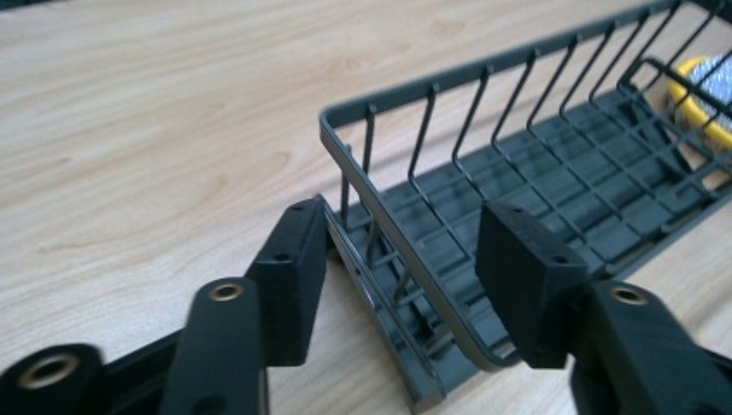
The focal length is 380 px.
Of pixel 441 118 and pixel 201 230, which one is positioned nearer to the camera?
pixel 201 230

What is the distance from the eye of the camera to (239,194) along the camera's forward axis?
8.86 inches

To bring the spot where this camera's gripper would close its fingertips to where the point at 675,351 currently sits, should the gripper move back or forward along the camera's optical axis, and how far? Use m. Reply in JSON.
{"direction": "back", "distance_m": 0.060}

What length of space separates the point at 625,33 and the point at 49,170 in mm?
486

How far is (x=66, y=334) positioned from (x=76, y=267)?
3.5 centimetres

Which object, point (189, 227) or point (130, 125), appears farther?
point (130, 125)

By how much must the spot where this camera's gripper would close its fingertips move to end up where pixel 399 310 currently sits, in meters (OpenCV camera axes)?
(0.006, 0.039, 0.057)

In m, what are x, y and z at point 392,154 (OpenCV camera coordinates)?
(0.018, -0.036, 0.252)

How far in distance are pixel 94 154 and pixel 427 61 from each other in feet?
0.819

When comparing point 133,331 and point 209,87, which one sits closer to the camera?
point 133,331

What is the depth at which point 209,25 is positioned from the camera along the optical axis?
311 millimetres

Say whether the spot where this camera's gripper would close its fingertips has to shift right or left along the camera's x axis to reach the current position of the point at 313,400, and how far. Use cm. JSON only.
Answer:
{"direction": "left", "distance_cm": 3.4}

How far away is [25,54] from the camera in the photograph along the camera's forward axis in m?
0.273

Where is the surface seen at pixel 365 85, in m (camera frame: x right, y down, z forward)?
(-0.001, -0.094, 0.288)

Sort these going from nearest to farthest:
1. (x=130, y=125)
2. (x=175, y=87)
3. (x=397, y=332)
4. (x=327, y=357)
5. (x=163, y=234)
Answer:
(x=397, y=332)
(x=327, y=357)
(x=163, y=234)
(x=130, y=125)
(x=175, y=87)

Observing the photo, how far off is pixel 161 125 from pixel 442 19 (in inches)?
10.19

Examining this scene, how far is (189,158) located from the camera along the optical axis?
236 mm

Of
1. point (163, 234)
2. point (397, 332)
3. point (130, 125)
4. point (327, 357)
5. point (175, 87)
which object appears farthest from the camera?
point (175, 87)

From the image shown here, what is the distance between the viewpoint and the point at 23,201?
0.209 meters

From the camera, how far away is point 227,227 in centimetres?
21.3

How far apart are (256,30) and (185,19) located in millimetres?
60

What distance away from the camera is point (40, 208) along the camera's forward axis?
0.208 m

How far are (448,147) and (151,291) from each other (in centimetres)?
19.8

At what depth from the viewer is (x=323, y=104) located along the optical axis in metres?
0.272

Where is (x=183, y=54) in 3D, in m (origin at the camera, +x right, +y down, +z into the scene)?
(-0.142, -0.119, 0.289)

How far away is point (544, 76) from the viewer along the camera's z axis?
0.312 m

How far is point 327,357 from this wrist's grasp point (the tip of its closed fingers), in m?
0.098
